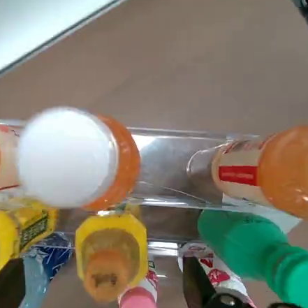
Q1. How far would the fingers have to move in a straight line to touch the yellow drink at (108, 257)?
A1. 19 millimeters

